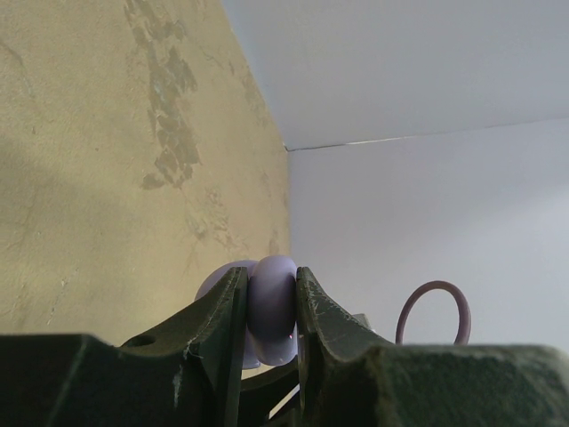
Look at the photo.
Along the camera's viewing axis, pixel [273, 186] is 0.73 m out.
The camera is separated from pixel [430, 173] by 0.86 m.
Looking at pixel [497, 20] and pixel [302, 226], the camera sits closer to pixel [497, 20].
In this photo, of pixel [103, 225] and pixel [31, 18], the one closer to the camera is pixel [31, 18].
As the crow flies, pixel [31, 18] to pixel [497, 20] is 0.66 m.
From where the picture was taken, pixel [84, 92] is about 0.22 m away.
